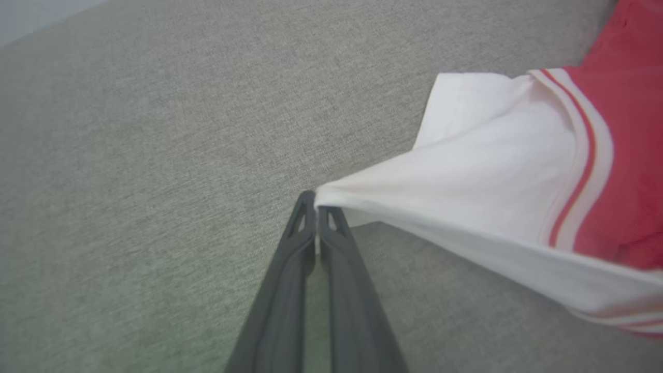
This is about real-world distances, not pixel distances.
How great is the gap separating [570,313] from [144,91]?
0.824 feet

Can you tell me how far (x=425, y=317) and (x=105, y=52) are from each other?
0.280m

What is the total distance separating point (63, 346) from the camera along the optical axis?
9.9 cm

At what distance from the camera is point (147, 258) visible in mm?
112

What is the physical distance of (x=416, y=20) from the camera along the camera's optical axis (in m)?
0.166

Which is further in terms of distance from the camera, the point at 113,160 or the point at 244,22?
the point at 244,22

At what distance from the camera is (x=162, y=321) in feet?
0.334

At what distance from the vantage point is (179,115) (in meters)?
0.146

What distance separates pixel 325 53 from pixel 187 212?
0.121m

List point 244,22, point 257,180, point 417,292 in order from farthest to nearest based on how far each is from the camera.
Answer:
point 244,22 > point 257,180 > point 417,292

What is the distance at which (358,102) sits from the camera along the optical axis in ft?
0.454

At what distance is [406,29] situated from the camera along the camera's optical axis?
6.40 inches

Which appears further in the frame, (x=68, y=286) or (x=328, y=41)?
(x=328, y=41)

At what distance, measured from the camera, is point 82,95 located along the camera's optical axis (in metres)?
0.167

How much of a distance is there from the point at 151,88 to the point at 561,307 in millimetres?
244

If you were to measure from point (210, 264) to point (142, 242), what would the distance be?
36 mm

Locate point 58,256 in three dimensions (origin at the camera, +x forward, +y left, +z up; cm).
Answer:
(11.5, 13.4, -3.9)

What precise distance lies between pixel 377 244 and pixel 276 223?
0.150 ft

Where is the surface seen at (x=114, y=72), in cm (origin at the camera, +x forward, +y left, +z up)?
(17.5, 15.6, 7.5)

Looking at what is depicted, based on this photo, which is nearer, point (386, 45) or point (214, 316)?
point (214, 316)

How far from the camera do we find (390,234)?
0.110 m

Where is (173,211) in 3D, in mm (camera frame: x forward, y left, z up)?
(120, 76, -17)

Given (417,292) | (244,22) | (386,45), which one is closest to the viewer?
(417,292)
